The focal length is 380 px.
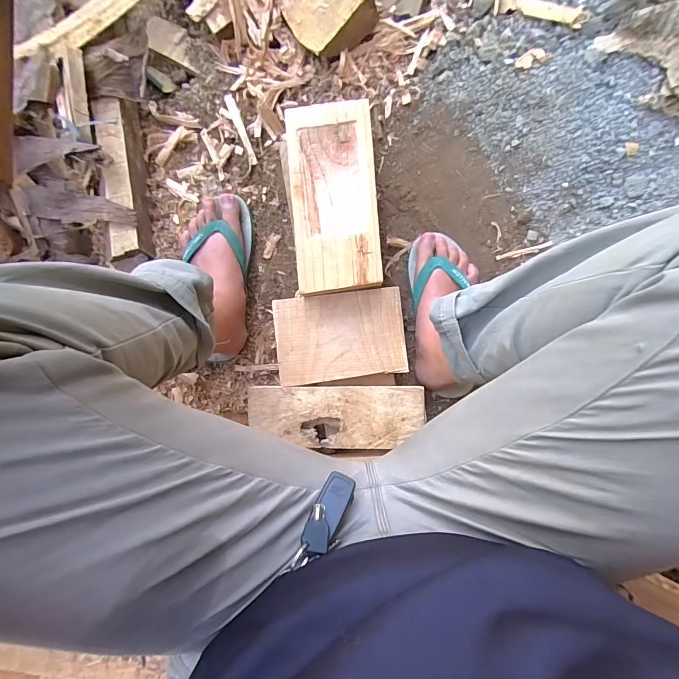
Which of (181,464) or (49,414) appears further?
(181,464)

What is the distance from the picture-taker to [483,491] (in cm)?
33.2

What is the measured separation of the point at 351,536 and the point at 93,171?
2.028 ft

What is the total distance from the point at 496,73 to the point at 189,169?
50.5 centimetres

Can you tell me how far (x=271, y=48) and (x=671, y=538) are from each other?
2.504 ft

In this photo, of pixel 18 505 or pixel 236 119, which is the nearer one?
pixel 18 505

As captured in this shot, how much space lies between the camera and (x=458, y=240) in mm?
621

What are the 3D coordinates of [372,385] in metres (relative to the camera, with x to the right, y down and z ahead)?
(0.050, 0.069, 0.567)

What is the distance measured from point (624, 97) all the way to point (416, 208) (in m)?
0.33

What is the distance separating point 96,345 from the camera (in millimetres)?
283

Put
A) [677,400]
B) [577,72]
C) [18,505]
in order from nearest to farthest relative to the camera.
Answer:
1. [18,505]
2. [677,400]
3. [577,72]

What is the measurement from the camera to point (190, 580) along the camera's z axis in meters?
0.27

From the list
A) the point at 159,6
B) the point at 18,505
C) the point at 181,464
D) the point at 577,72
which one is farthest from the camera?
the point at 159,6

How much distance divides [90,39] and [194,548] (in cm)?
73.2

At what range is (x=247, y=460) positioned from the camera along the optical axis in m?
0.33

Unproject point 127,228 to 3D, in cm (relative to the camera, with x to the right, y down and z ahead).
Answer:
(-31.4, -16.4, 56.1)

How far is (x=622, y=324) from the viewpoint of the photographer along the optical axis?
25.5 centimetres

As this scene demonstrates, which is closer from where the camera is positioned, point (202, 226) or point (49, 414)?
point (49, 414)

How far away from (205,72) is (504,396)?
0.70 meters

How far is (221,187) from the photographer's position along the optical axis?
63.1cm

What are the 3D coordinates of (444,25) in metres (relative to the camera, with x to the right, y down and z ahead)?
(0.160, -0.477, 0.578)

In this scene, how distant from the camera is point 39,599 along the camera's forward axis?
0.21m

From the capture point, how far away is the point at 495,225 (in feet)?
2.00
